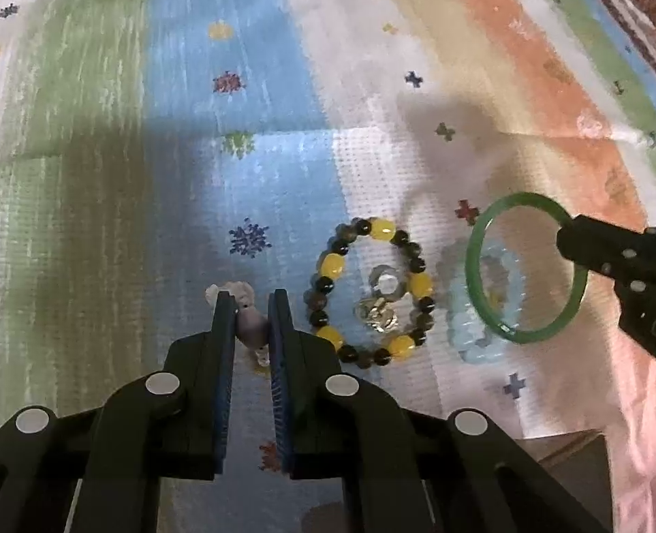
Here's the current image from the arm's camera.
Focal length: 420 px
Query: I need to know which is nearer the camera, pixel column 150, row 22 or pixel column 100, row 232. Answer in a sentence.
Result: It's pixel column 100, row 232.
Query: Which is nearer to the camera, would you say: pixel column 460, row 377 or pixel column 134, row 320? Answer in a sentence.
Result: That would be pixel column 134, row 320.
Query: i need the depth for pixel column 56, row 434
Tell me briefly.
Result: 6.1cm.
Query: Depth of pixel column 208, row 233 from the viewer? Tell me briefly.
Result: 21.9cm from the camera.
Query: Depth to pixel column 132, row 201, please. Answer in a sentence.
Result: The camera is 21.2cm from pixel column 132, row 201.
